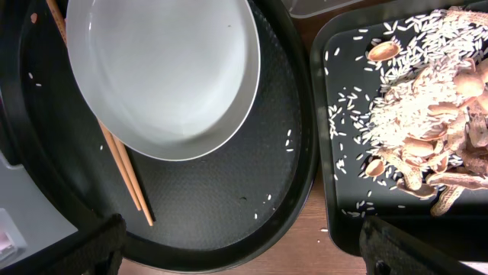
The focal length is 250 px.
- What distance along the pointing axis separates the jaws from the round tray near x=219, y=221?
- About 14.3 cm, forward only.
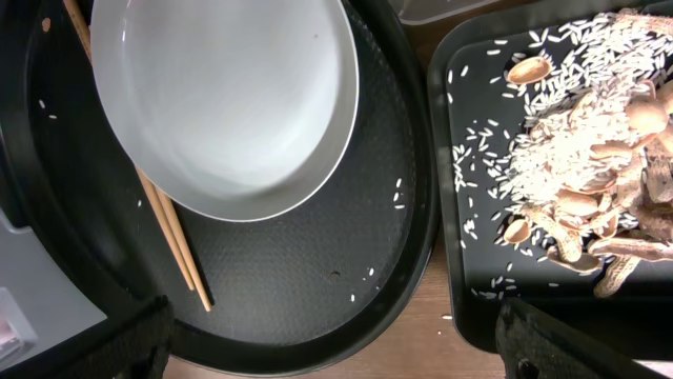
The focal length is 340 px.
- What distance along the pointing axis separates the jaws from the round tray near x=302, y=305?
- About 14.3 cm, forward only.
